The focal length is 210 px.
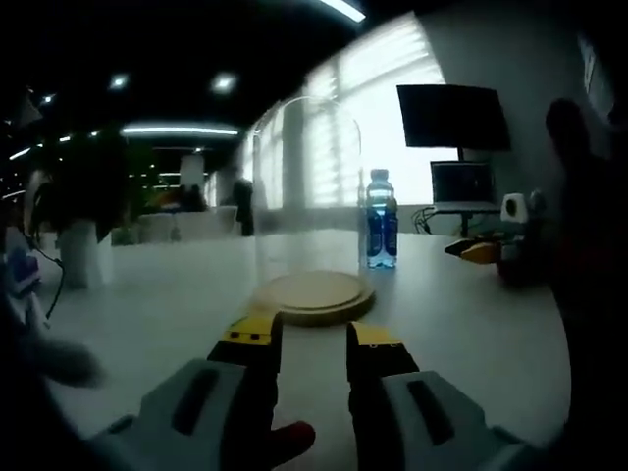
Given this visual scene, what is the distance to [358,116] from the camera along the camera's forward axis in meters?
1.747

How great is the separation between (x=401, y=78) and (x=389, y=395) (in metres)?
1.990

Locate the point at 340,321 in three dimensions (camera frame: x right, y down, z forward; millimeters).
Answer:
(25, 109, 236)

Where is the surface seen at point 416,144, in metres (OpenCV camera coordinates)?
(0.521, -0.468, 0.975)

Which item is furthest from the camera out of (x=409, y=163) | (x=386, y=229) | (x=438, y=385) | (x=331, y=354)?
(x=409, y=163)

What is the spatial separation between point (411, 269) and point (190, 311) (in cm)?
43.5

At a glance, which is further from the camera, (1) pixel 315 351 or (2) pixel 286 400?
(1) pixel 315 351

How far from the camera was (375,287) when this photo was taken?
1.133 ft

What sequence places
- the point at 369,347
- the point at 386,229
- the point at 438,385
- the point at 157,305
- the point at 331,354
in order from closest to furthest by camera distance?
the point at 438,385 → the point at 369,347 → the point at 331,354 → the point at 157,305 → the point at 386,229

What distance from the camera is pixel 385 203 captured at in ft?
1.398

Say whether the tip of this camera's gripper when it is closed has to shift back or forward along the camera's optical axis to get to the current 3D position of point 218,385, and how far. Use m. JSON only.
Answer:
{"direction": "back", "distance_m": 0.074}

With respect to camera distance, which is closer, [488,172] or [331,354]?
[331,354]

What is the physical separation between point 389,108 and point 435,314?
1778mm

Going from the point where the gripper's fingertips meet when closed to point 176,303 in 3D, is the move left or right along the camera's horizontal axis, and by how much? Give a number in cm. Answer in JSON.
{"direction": "left", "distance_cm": 24.0}

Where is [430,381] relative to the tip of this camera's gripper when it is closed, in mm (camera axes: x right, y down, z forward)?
(43, 5, -70)

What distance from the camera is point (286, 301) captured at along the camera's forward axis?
0.825 ft

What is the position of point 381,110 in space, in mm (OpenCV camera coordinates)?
(537, -1063, 1560)

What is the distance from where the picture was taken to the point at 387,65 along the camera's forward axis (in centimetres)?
140.6

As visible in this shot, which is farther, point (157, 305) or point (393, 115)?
point (393, 115)

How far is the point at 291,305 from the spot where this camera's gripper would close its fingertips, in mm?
127

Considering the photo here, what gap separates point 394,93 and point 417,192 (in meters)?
0.894

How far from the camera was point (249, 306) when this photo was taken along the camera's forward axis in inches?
11.09

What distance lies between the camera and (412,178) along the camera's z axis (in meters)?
1.452

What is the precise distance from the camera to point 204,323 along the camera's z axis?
0.744ft

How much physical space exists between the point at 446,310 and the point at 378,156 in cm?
164.5

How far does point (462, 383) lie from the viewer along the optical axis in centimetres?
10.0

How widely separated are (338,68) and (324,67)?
268 millimetres
